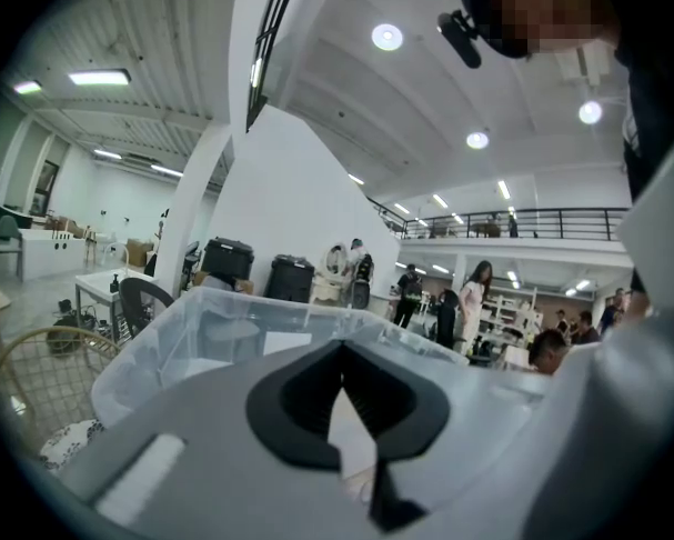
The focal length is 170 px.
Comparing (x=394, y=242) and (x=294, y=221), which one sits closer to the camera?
(x=294, y=221)

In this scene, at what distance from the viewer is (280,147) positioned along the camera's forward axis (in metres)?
2.462

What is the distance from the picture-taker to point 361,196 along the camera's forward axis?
11.406 ft

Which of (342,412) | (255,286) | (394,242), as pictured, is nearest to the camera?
(342,412)

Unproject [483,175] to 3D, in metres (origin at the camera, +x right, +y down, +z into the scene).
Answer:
(5.520, -3.468, 4.459)

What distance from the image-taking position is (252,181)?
2.361 meters

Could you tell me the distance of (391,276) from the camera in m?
4.252

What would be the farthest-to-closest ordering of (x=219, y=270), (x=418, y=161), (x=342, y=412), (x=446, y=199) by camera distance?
(x=446, y=199)
(x=418, y=161)
(x=219, y=270)
(x=342, y=412)

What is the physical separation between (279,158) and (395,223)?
5344 mm

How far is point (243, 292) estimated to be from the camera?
4.748 ft

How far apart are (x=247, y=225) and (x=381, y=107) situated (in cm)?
550.1

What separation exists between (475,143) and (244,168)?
17.414 ft

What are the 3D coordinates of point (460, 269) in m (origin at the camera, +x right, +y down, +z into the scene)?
(3.610, 0.033, 4.258)

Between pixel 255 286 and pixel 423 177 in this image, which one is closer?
pixel 255 286

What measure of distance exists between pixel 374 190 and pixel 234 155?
305.04 inches

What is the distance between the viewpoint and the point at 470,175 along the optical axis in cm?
478.4

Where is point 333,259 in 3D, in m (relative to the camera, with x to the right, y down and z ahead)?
(-0.066, -0.209, 3.286)

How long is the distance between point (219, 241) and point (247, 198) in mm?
1084

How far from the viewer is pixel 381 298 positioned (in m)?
3.559

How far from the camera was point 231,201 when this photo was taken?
225.8 centimetres

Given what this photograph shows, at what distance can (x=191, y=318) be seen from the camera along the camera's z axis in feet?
1.065

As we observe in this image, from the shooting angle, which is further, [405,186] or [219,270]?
[405,186]

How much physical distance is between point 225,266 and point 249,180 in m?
1.546
